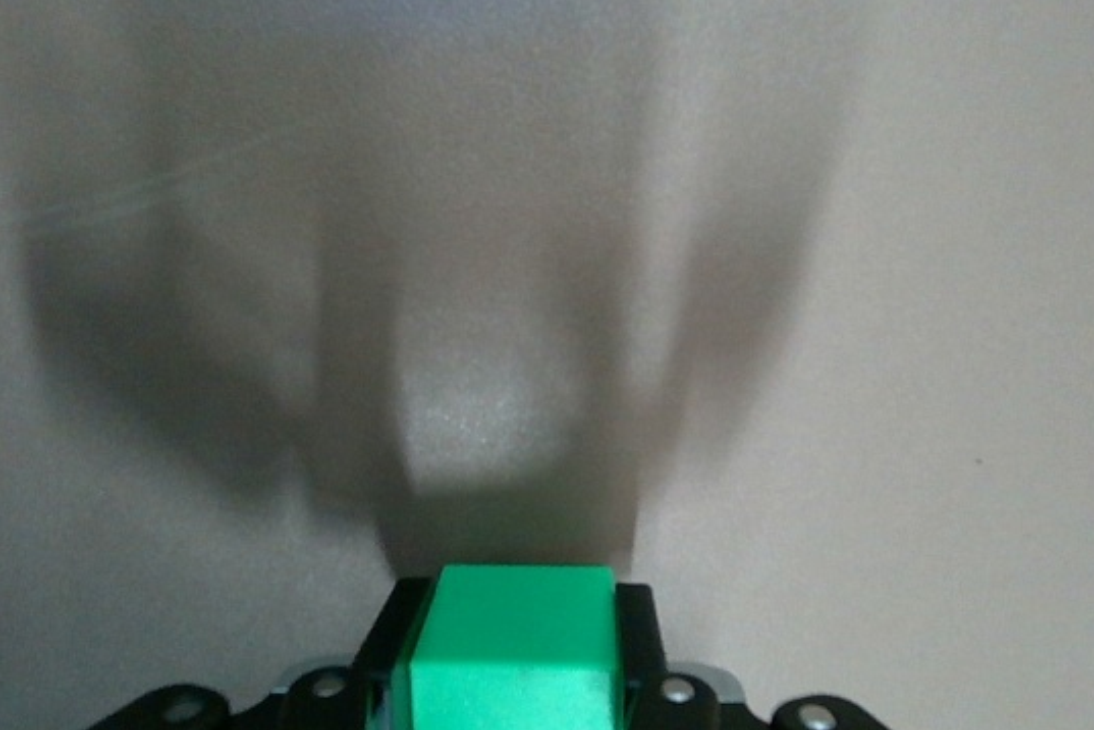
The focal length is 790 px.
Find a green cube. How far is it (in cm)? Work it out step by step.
Location: (518, 651)
Edges: (414, 702), (620, 702)
Size in pixels = 620 − 414 = 206 px
Real size ≈ 3.3 cm
Distance = focal length × real size / size in pixels = 790 × 3.3 / 206 = 12.7 cm
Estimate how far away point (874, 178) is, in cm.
14.4
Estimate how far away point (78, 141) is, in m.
0.129
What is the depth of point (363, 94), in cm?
13.1
